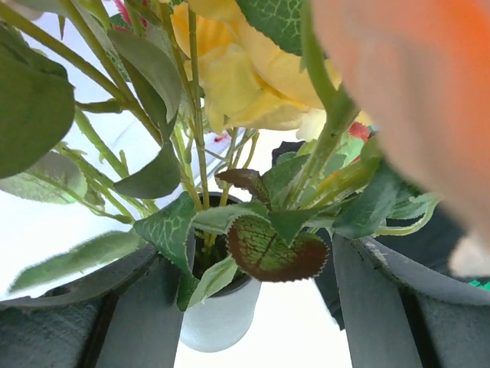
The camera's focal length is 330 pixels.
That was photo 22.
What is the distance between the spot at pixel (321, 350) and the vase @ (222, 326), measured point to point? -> 140 millimetres
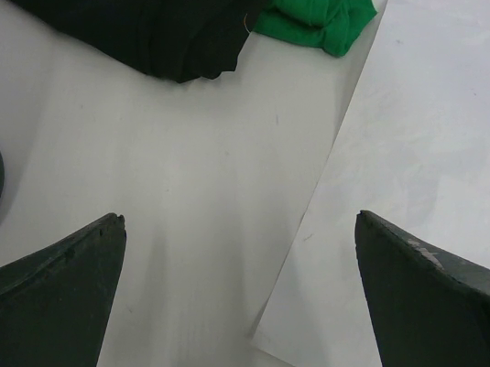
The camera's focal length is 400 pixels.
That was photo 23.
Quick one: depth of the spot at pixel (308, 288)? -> 192 millimetres
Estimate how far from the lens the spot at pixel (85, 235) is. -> 117 millimetres
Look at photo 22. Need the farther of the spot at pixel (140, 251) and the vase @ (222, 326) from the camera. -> the vase @ (222, 326)
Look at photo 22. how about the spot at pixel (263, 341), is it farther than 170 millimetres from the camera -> yes
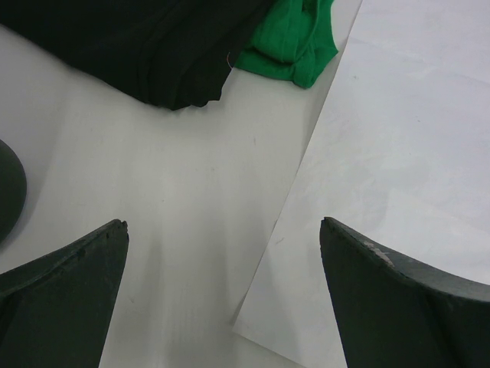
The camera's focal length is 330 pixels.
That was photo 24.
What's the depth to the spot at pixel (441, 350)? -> 67 millimetres
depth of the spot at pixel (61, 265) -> 89 millimetres
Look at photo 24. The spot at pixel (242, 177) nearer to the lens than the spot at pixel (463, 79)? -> yes
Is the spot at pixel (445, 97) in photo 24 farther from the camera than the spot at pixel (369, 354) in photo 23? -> yes
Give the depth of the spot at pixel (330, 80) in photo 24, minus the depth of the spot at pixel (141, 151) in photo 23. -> 45 millimetres
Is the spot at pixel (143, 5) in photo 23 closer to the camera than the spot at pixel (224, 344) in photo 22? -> yes
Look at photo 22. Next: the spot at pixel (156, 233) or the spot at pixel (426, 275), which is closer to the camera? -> the spot at pixel (426, 275)
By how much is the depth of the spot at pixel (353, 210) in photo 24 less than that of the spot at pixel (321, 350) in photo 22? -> 156 millimetres
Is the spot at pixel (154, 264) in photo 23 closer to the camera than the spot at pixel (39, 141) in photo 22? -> no
